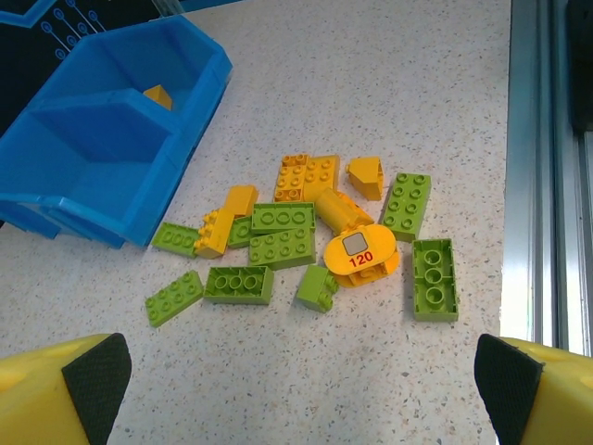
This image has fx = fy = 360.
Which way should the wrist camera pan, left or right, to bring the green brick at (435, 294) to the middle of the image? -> right
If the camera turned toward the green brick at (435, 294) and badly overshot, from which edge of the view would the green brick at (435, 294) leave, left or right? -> left
